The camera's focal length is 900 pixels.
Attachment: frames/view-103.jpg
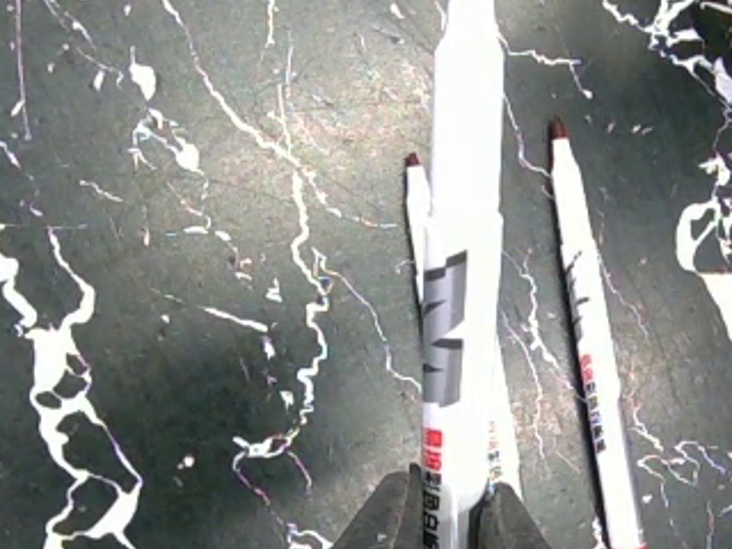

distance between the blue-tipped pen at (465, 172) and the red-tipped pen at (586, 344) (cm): 15.8
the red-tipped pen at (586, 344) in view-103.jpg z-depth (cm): 25.3
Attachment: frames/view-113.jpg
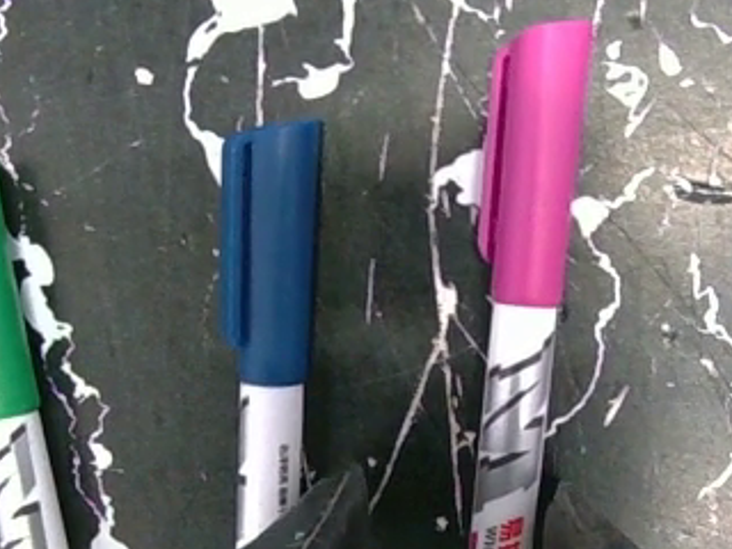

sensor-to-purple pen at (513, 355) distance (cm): 13.7
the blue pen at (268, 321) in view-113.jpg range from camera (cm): 14.1
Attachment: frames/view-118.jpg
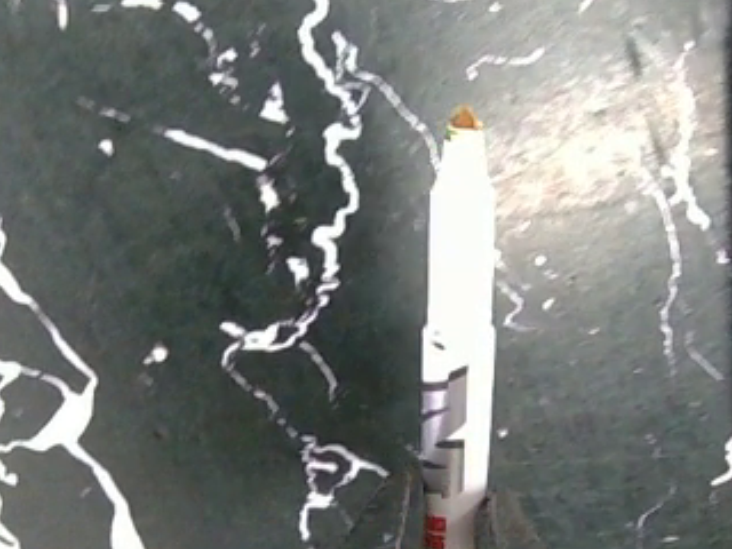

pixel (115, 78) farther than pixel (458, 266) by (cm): 4.4
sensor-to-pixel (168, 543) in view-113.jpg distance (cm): 15.8
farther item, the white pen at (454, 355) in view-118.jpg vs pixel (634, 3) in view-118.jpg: pixel (634, 3) in view-118.jpg
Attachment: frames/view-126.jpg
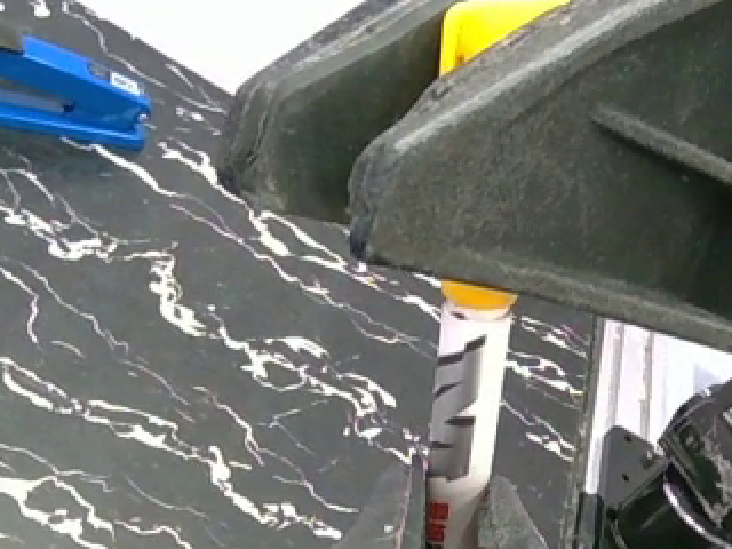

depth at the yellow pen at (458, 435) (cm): 13.2
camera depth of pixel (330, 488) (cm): 48.0
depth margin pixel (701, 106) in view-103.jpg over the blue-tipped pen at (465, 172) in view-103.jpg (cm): 15.8
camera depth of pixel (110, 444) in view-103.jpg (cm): 24.5
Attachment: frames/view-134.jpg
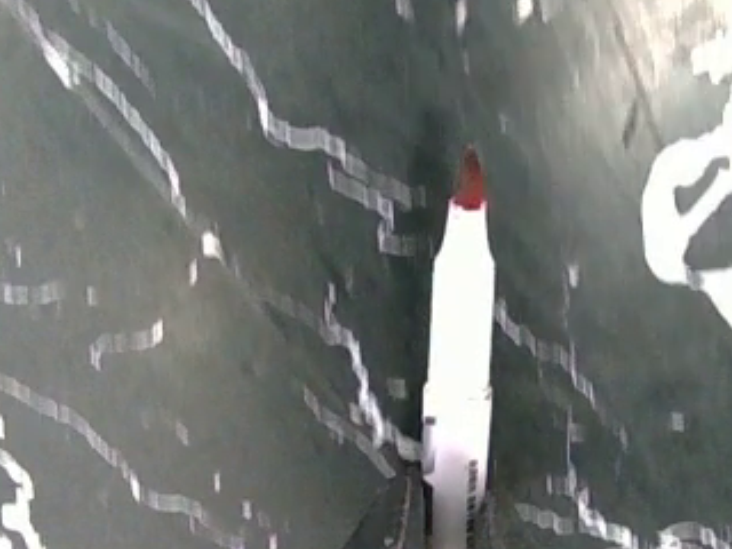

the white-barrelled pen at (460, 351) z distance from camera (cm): 12.4
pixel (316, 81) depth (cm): 12.0
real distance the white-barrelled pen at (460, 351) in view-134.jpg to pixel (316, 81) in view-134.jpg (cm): 4.0
